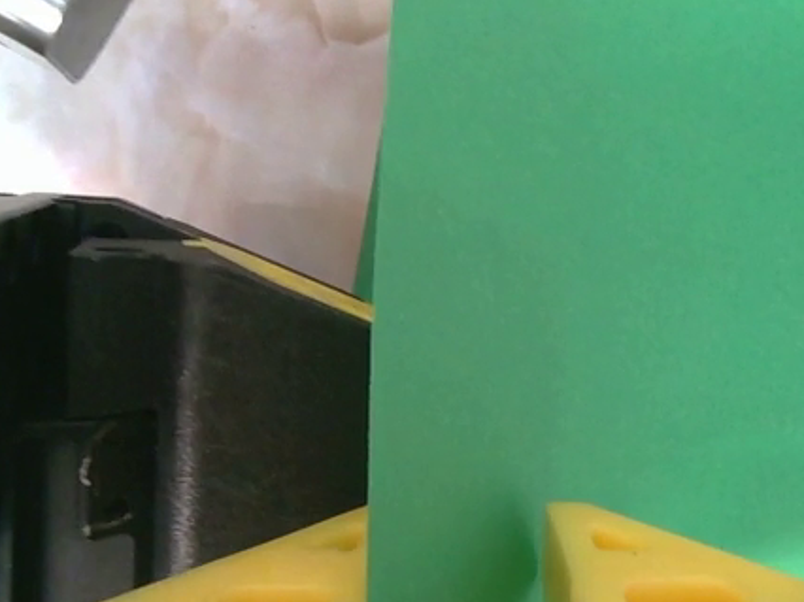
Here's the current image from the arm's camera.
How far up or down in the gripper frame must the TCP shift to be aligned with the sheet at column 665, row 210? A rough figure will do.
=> Move 3 cm up.
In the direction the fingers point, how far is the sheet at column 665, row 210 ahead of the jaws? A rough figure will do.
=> I'd say 4 cm.
